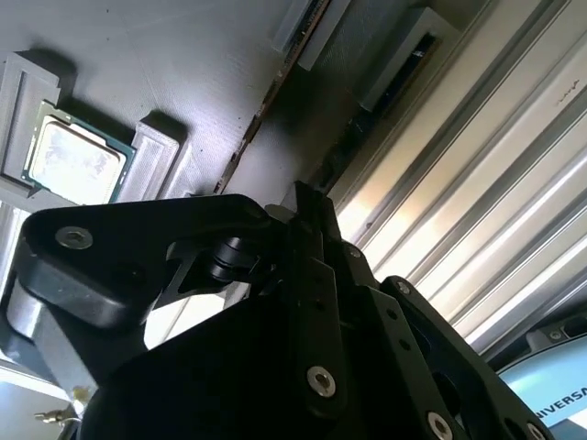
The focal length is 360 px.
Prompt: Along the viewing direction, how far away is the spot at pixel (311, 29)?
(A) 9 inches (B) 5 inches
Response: (B) 5 inches

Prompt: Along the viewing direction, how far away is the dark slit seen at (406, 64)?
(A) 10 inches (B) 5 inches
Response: (B) 5 inches

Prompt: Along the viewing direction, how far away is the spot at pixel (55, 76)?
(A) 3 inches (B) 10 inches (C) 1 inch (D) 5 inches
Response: (D) 5 inches

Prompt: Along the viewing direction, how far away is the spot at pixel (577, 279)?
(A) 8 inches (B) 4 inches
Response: (A) 8 inches

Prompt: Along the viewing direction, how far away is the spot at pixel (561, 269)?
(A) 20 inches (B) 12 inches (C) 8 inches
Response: (C) 8 inches

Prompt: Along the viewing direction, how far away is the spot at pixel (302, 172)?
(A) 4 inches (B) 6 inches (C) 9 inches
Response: (B) 6 inches

